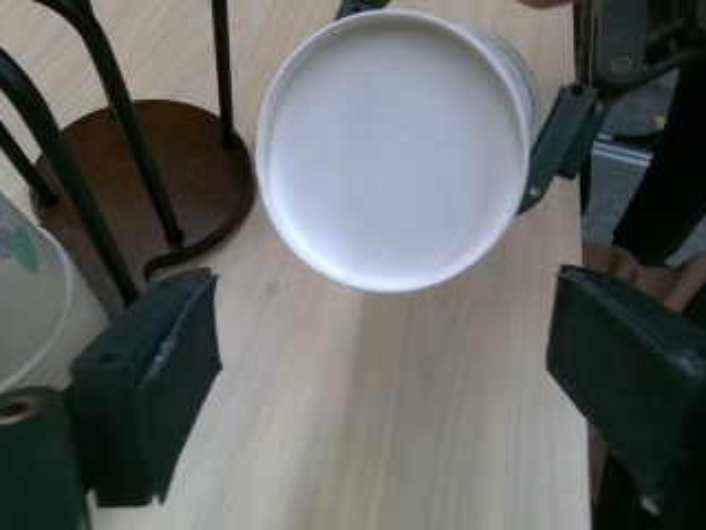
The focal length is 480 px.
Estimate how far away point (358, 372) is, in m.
0.208
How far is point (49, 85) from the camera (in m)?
0.284
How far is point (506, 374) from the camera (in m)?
0.214
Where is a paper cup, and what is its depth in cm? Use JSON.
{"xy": [400, 115], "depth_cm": 9.0}
